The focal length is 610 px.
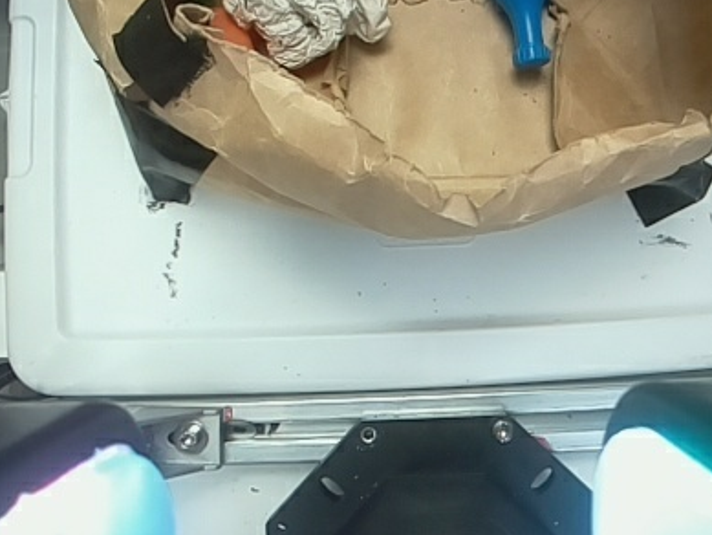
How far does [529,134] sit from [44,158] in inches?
9.50

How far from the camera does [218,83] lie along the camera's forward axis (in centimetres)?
17.2

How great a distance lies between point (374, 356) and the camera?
0.950 feet

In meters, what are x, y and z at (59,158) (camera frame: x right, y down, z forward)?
(-0.149, -0.054, 0.297)

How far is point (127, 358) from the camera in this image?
294 mm

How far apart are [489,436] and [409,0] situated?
208 millimetres

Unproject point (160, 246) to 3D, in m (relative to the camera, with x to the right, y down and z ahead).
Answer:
(-0.096, -0.010, 0.294)

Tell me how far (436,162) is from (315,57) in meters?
0.075

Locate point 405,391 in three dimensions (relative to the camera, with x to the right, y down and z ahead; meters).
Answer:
(0.023, 0.059, 0.292)

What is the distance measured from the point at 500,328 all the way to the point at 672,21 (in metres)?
0.172

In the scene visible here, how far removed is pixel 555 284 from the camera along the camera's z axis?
11.32 inches

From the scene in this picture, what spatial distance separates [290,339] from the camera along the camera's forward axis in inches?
11.46

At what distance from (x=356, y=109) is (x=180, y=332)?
0.137 metres

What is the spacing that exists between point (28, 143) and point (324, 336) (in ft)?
0.586

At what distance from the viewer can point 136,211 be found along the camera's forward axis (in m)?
0.295

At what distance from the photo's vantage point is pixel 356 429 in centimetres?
26.6

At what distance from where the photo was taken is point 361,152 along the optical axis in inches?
6.55

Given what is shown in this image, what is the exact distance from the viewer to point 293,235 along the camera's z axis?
292 mm
